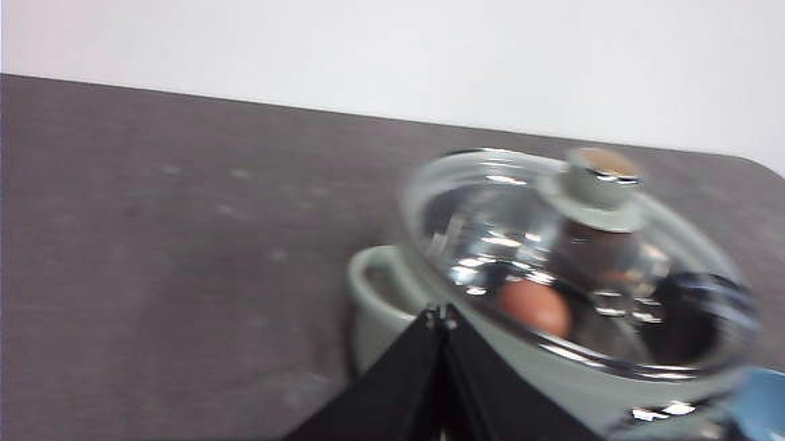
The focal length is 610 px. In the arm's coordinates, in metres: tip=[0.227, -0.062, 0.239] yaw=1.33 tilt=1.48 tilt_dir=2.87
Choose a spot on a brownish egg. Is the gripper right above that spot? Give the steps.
Brownish egg: pixel (535, 307)
Spot straight below the gripper: below the image
Gap right in the image ~ 0.106 m
Gap up in the image ~ 0.237 m
Image right, in the arm's axes = (cos(yaw), sin(yaw)) = (cos(1.33), sin(1.33)) = (0.238, 0.971)
Image up, in the arm's axes = (-sin(yaw), cos(yaw)) = (-0.971, 0.238)
Move = gap right * image right + gap up * image up = 0.106 * (0.238, 0.971) + 0.237 * (-0.971, 0.238) = (-0.205, 0.159) m
Goal = tip + move = (0.227, -0.062) + (-0.205, 0.159) = (0.022, 0.097) m
Length of the move = sqrt((-0.205)**2 + 0.159**2) = 0.259 m
Lined up (within 0.02 m)? 0.259 >= 0.02, so no
